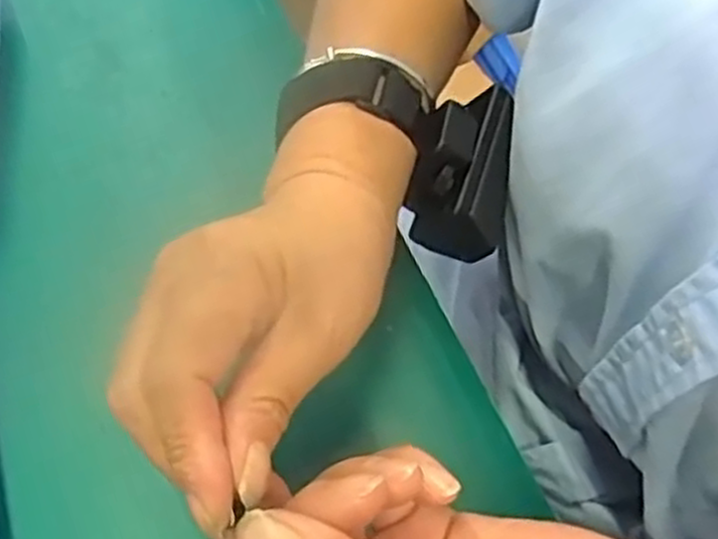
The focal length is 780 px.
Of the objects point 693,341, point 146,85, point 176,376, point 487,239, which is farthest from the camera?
point 146,85

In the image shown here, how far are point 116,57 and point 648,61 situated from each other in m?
0.254

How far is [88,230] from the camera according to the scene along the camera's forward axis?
0.340 m

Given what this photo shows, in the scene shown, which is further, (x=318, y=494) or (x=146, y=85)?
(x=146, y=85)

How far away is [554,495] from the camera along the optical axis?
1.317 feet

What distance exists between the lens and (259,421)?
217 millimetres

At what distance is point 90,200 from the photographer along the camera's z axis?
1.132ft

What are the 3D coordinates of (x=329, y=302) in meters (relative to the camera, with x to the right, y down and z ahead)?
(-0.010, 0.010, 0.234)

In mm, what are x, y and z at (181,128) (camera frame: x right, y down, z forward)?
(-86, -68, 368)

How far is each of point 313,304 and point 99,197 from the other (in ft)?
0.537

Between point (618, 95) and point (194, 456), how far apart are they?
169 mm

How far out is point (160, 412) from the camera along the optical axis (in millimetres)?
201

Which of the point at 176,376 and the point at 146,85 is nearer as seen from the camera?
the point at 176,376

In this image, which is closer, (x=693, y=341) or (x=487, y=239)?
(x=693, y=341)

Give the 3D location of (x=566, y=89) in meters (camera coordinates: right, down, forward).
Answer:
(0.069, -0.061, 0.276)

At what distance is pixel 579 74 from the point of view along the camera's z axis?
269 mm

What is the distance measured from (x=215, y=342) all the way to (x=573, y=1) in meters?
0.163

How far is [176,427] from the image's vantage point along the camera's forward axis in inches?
7.85

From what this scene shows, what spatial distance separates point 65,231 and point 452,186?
171 mm

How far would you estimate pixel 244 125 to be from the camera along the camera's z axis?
1.227ft

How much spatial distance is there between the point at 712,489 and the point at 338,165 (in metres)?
0.163

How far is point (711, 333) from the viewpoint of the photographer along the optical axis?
0.778ft

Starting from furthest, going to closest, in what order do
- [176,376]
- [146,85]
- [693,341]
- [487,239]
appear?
[146,85] → [487,239] → [693,341] → [176,376]
